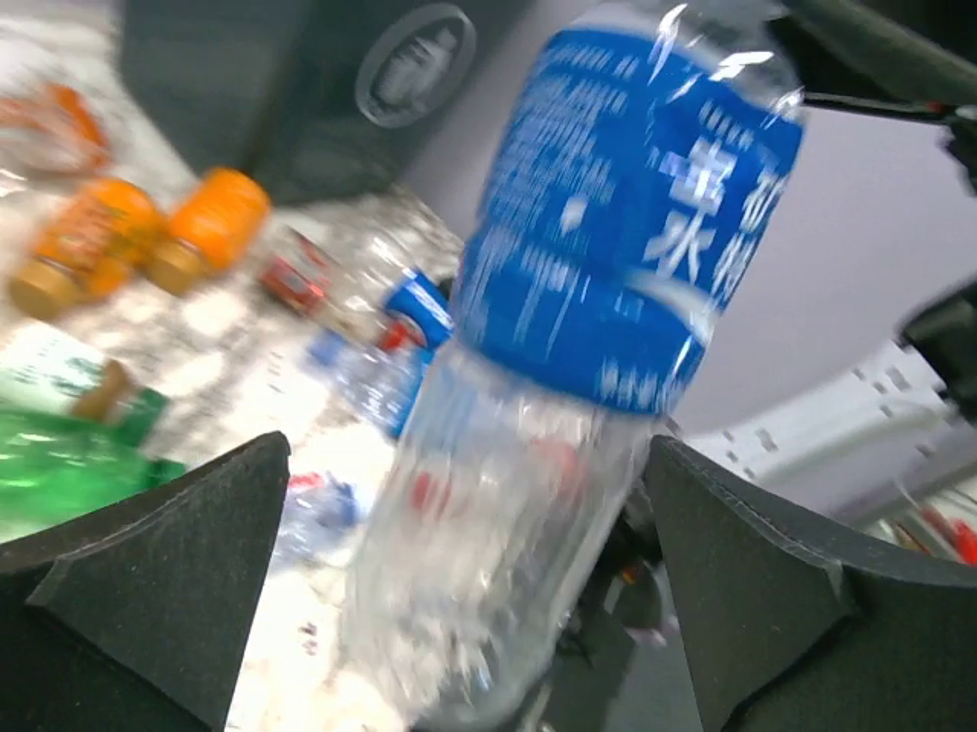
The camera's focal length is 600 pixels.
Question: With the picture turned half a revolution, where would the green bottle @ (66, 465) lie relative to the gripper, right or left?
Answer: right

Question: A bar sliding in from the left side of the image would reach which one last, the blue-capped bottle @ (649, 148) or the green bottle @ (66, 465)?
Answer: the blue-capped bottle

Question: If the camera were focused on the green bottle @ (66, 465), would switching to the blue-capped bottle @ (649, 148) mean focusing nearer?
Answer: yes

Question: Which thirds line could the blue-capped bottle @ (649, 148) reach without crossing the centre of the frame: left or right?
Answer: right

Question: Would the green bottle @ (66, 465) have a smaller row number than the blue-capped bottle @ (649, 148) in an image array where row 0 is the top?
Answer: no

